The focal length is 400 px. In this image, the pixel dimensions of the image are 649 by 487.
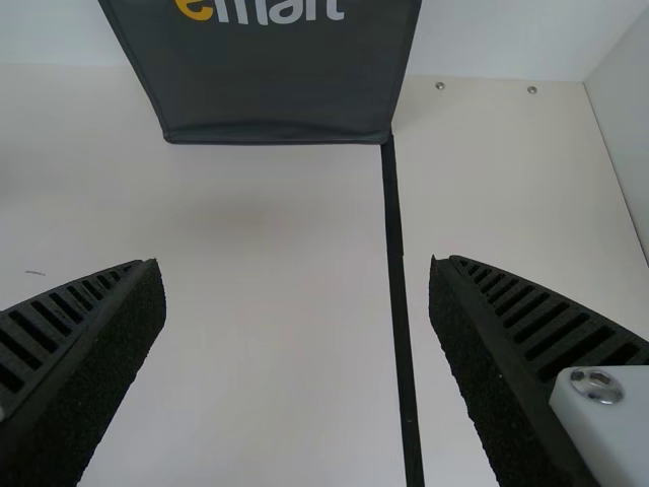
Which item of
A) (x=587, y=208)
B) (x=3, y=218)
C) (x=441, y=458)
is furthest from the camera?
(x=587, y=208)

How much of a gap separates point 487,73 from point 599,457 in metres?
0.644

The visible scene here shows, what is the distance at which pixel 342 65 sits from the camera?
0.411 metres

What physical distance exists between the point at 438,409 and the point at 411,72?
464 mm

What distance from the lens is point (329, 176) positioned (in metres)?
0.515

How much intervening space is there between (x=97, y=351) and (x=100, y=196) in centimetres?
47.5

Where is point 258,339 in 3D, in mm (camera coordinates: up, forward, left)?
(-103, 426, 72)

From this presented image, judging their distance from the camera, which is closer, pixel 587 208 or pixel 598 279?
pixel 598 279

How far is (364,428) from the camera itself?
1.294ft

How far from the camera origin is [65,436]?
6.9cm

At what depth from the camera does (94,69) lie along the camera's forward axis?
57.1cm

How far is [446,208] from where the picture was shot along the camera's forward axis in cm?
50.3

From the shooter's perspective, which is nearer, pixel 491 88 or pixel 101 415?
pixel 101 415

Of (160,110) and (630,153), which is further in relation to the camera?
(630,153)

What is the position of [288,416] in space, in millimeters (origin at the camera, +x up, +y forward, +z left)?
(-173, 395, 37)

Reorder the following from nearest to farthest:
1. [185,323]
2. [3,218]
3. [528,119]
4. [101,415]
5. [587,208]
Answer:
[101,415]
[185,323]
[3,218]
[587,208]
[528,119]

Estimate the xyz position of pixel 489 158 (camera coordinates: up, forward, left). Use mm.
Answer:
(115, 539, -223)

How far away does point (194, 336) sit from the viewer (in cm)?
42.3

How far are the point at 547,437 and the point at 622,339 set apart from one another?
1.12 inches

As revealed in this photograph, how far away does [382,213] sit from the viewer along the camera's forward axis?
0.496 meters

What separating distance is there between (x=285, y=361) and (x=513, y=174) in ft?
1.254

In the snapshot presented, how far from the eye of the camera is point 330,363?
0.419 metres

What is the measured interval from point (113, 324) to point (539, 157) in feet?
1.925
